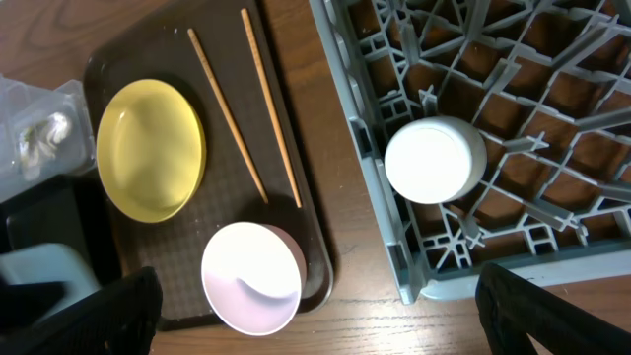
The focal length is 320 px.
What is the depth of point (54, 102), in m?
0.461
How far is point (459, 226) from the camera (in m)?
0.286
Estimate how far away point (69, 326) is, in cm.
6.2
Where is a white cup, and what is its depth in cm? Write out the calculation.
Pixel: (433, 161)
Opposite edges: (435, 116), (435, 203)
Size in pixels = 203 - 116 = 87 px
Real size ~ 5.8 cm
Distance from the camera = focal length * real size / size in pixels = 320 * 5.8 / 87 = 21.3 cm
